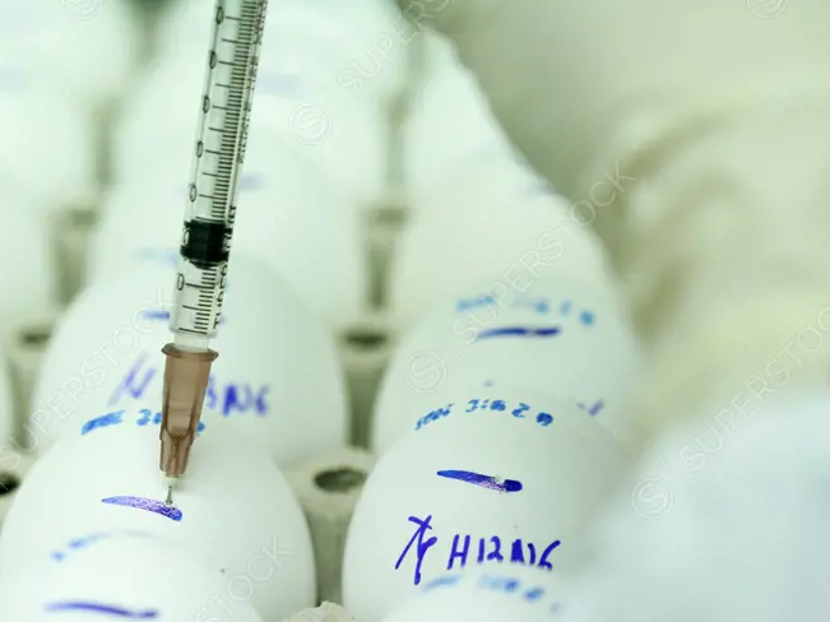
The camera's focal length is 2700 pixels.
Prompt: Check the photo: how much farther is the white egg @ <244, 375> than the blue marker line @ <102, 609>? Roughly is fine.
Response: Just about 7 centimetres.

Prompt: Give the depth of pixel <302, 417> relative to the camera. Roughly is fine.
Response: Pixel <302, 417> sits about 40 centimetres away.

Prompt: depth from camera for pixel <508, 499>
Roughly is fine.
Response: Around 36 centimetres.

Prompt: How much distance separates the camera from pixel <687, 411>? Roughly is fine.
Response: I'd say 30 centimetres.

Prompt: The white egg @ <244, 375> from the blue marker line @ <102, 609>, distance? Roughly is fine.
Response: Straight line: 8 centimetres.

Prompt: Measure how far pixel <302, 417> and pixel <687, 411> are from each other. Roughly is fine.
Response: That's roughly 11 centimetres.

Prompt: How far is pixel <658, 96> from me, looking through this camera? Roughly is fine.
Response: 32 centimetres, roughly.

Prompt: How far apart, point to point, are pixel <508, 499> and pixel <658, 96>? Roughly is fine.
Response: My estimate is 6 centimetres.

